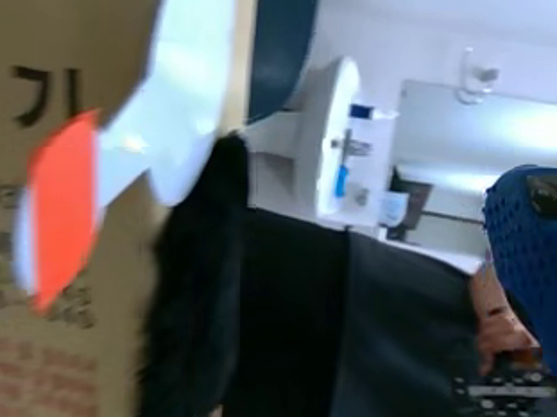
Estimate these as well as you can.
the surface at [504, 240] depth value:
0.11 m
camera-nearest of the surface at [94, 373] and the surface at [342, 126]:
the surface at [94, 373]
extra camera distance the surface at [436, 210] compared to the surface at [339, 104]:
0.47 m
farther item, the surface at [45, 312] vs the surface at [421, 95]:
the surface at [421, 95]
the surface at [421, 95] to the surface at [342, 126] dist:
0.42 m
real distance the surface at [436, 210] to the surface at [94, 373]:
2.90 m
